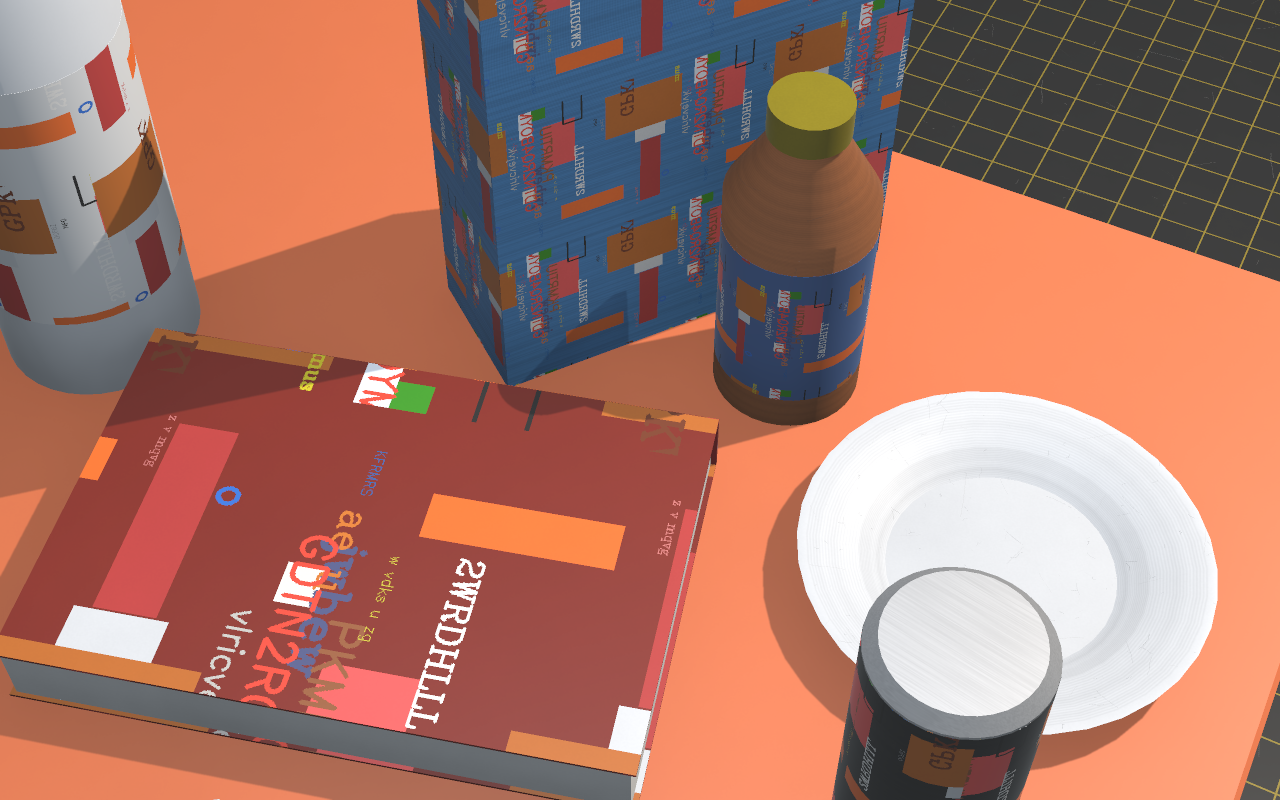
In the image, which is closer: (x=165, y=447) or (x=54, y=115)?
(x=54, y=115)

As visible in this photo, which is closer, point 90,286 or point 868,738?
point 868,738

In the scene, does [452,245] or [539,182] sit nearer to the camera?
[539,182]

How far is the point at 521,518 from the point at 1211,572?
0.793ft

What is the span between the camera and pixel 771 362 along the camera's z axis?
674mm

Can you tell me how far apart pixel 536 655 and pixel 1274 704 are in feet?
2.963

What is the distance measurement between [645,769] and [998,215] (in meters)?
0.302

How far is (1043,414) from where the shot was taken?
686 mm

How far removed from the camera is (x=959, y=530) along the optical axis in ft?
2.179

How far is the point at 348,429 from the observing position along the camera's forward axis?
2.178 ft

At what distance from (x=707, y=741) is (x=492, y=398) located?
151mm

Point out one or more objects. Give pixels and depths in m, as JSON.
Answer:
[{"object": "book", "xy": [373, 567], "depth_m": 0.625}]

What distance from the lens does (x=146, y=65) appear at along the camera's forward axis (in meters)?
0.835

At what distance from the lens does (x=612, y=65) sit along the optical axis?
61.4 cm

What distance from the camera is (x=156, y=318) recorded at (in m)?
0.697

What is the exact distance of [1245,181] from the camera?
170.1 centimetres

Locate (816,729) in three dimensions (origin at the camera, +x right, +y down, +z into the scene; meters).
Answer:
(0.059, 0.111, 0.616)

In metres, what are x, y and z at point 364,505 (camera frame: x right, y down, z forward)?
(-0.097, 0.037, 0.642)
